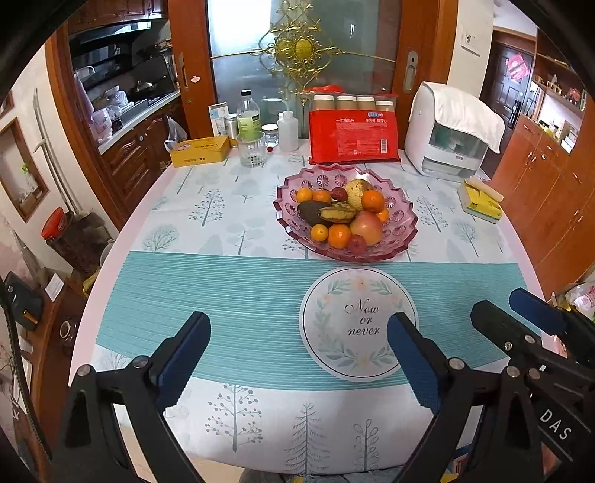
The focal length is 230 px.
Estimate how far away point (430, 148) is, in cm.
52.4
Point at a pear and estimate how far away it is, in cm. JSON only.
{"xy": [355, 187], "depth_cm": 44.3}
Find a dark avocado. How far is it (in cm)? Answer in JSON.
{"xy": [311, 212], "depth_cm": 42.3}
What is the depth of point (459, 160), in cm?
52.6
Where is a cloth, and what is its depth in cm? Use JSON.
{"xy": [466, 113], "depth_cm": 41.2}
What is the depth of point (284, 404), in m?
0.270
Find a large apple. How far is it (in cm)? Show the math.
Location: (366, 227)
Endpoints: (355, 218), (381, 238)
Apparent size = √((381 - 355)² + (238 - 218)²) = 33 px
Real size ≈ 6.0 cm
Depth = focal length × real size / apparent size = 230 × 6.0 / 33 = 41.8 cm
